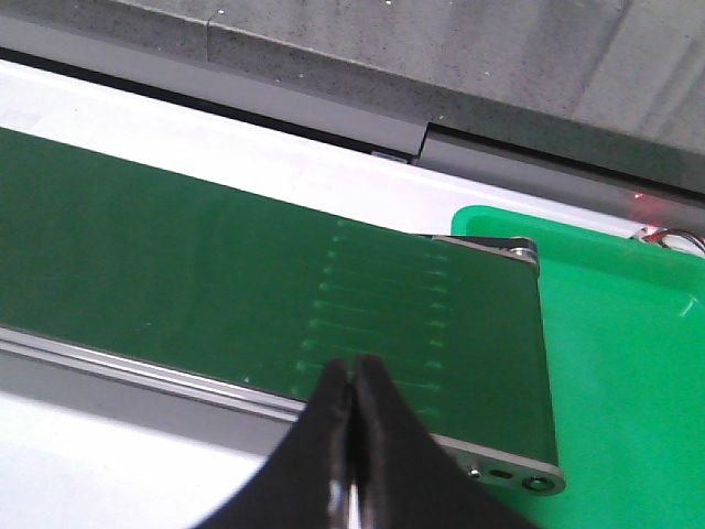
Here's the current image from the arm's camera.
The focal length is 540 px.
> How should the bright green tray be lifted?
Grip it firmly by its raised rim and keep it level.
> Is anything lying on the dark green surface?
No, it looks empty
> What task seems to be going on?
Probably moving items between conveyor and tray
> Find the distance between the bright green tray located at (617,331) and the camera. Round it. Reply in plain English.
Approximately 44 cm.
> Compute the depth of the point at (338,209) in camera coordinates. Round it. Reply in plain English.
The camera is 49 cm from the point at (338,209).
